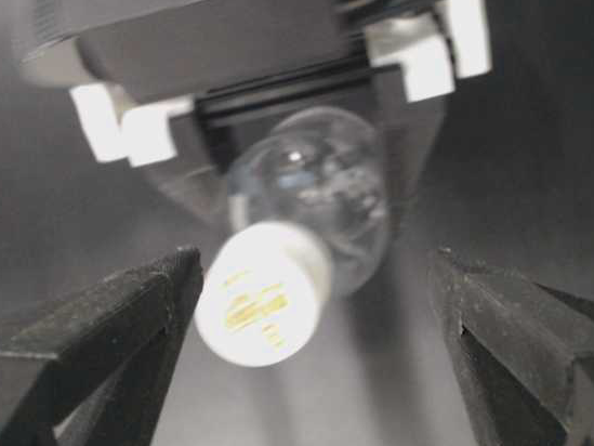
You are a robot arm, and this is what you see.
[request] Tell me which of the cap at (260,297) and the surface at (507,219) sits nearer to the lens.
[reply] The cap at (260,297) is the nearer one.
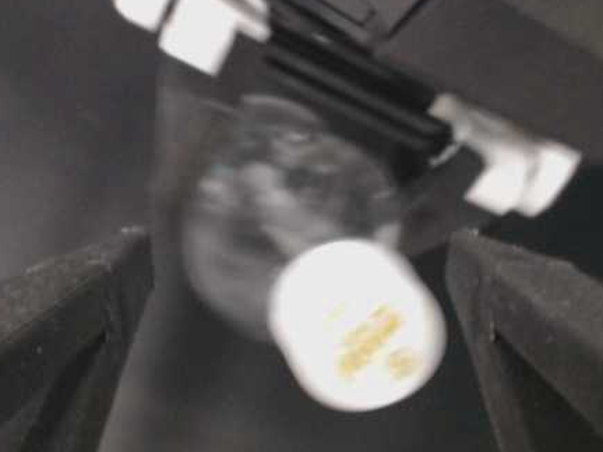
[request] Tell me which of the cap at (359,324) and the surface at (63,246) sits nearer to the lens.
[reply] The cap at (359,324) is the nearer one.
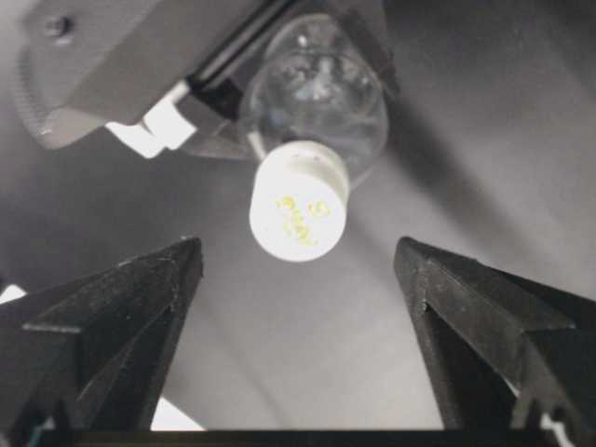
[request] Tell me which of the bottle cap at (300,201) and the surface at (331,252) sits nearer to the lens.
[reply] The bottle cap at (300,201) is the nearer one.
